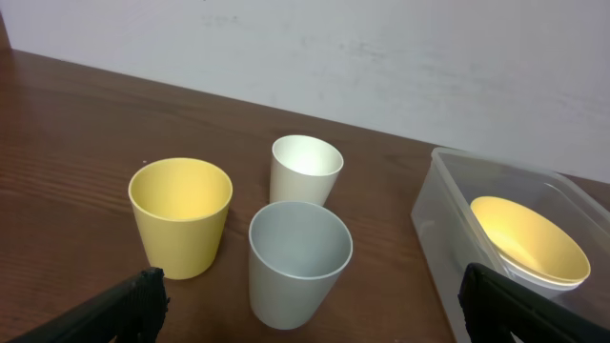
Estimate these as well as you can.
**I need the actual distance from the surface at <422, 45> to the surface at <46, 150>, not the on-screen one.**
Roughly 55.9 cm.

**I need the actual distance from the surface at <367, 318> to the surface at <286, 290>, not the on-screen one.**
Roughly 11.1 cm.

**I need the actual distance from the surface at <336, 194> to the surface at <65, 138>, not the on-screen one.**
Roughly 35.3 cm.

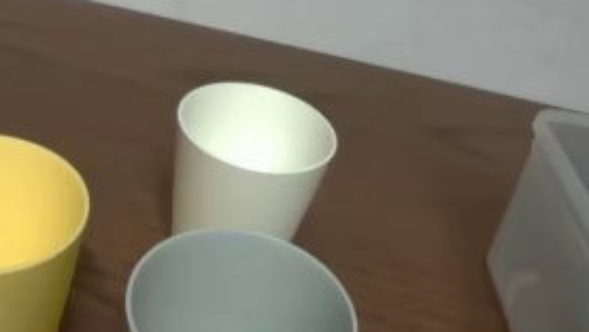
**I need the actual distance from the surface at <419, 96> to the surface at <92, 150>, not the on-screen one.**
Roughly 29.0 cm.

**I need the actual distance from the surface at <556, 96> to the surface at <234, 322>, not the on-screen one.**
Roughly 45.8 cm.

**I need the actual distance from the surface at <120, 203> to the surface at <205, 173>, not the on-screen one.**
Roughly 10.2 cm.

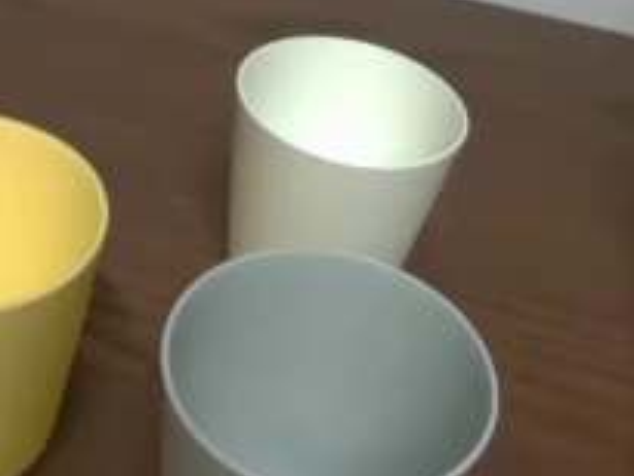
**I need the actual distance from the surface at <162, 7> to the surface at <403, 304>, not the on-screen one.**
Roughly 30.7 cm.

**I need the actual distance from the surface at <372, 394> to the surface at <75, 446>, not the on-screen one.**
Roughly 9.1 cm.

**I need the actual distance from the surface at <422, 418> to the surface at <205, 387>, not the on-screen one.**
Roughly 5.5 cm.

